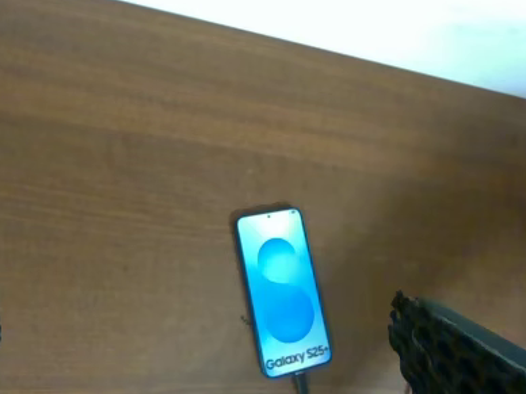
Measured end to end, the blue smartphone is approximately 15.9 centimetres.
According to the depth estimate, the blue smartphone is 43.6 centimetres from the camera.
